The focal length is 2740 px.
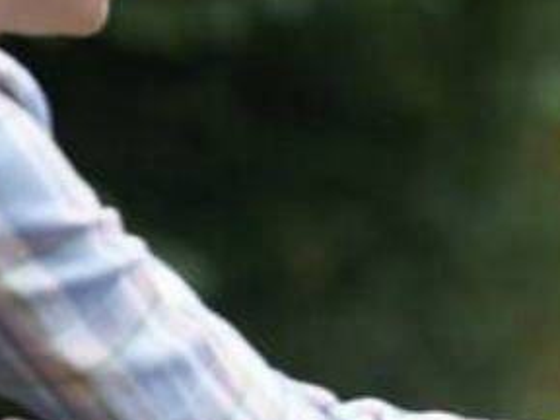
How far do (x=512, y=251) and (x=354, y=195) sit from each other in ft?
2.51

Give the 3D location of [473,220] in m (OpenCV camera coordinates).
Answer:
(0.61, 0.03, 8.62)

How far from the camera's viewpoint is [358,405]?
283 centimetres

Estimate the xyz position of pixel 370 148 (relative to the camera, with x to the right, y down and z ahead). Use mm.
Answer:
(275, -187, 8349)

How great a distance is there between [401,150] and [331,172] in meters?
0.27

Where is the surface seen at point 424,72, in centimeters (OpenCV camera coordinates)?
(44, -42, 833)

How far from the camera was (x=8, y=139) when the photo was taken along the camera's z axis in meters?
2.49

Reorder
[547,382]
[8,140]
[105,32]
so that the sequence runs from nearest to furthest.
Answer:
[8,140], [105,32], [547,382]

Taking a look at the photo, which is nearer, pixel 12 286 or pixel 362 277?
pixel 12 286

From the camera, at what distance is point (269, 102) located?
26.6ft

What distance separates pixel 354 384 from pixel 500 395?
661mm

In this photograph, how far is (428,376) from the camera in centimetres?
867

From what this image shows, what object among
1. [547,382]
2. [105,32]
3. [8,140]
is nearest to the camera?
[8,140]

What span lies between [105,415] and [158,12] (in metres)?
4.59

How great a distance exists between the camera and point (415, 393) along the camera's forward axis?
28.3 feet

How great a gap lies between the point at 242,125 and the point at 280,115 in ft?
0.41

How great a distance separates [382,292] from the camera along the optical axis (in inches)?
337

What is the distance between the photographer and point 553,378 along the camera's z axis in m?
9.96

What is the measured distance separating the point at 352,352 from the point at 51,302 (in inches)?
236

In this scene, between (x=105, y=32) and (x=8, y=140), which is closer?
(x=8, y=140)

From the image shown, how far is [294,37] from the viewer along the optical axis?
7.94 metres

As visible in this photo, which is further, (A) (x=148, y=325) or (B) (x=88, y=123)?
(B) (x=88, y=123)

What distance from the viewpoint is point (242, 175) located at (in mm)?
8117
